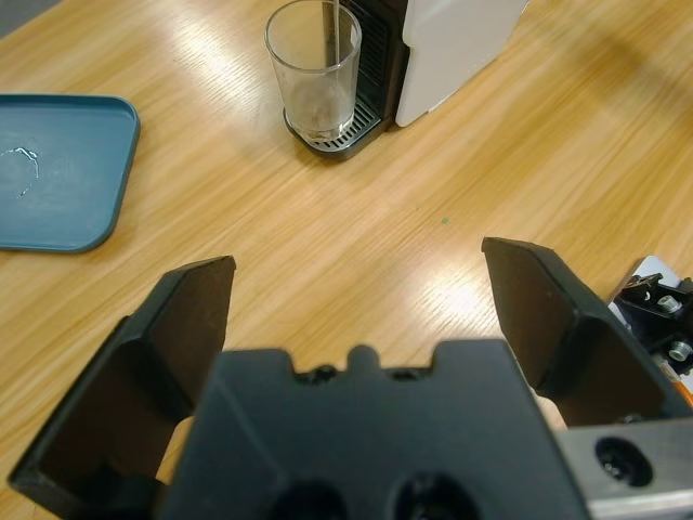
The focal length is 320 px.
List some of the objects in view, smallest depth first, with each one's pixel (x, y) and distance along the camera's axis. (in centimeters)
1. black coffee machine: [415, 54]; 25.9 cm
2. clear drinking glass: [314, 46]; 29.2 cm
3. blue tray: [66, 160]; 31.9 cm

